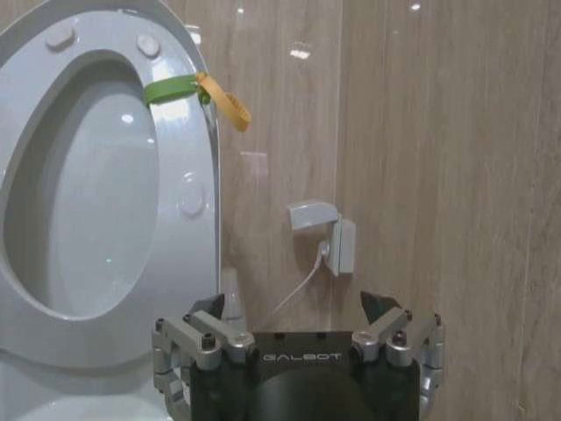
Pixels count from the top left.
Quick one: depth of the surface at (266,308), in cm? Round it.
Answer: 78 cm from the camera.
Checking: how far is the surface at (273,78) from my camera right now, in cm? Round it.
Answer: Estimated at 78 cm.
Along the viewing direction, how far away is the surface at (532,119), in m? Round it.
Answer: Estimated at 0.26 m.
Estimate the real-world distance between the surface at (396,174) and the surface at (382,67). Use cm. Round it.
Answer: The distance is about 18 cm.
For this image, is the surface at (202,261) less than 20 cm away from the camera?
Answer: No
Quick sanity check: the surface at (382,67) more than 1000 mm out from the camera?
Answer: No
